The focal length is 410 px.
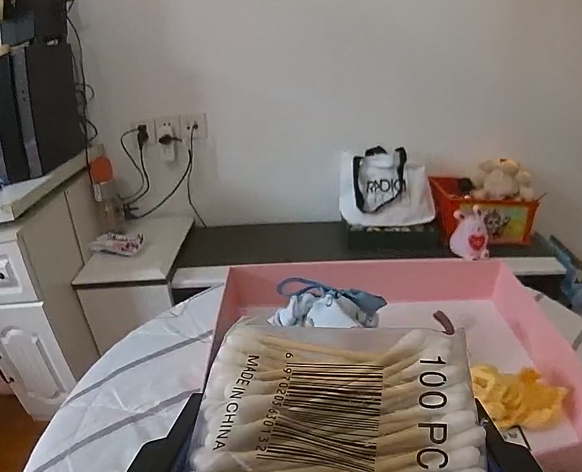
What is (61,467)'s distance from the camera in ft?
1.045

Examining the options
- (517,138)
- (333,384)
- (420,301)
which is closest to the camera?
(333,384)

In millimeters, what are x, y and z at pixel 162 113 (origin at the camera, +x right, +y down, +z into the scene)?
(-447, -432, 1379)

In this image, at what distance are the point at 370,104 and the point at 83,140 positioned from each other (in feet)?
3.238

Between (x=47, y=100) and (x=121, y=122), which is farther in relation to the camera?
(x=121, y=122)

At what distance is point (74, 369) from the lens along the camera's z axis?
118.5 centimetres

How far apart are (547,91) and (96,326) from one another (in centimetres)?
178.4

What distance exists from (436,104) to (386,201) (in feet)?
1.296

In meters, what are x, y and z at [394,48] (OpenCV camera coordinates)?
(0.320, -0.625, 1.261)

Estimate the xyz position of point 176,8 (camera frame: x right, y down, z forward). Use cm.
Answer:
(-38.5, -76.0, 121.3)

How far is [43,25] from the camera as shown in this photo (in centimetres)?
102.5

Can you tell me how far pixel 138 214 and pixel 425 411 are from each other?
61.94 inches

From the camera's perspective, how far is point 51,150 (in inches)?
45.39

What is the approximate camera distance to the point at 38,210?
1.045 meters

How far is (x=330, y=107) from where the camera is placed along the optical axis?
1363 millimetres

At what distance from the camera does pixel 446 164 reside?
1.434 metres

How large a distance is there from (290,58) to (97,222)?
2.785 ft

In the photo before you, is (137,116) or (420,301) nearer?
(420,301)

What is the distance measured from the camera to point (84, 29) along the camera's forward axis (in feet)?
4.029

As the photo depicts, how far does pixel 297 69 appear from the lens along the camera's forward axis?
4.293 feet

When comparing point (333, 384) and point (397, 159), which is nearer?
point (333, 384)

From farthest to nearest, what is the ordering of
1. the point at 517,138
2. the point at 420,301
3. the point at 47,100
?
the point at 517,138 → the point at 47,100 → the point at 420,301

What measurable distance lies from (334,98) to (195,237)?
67.5 cm
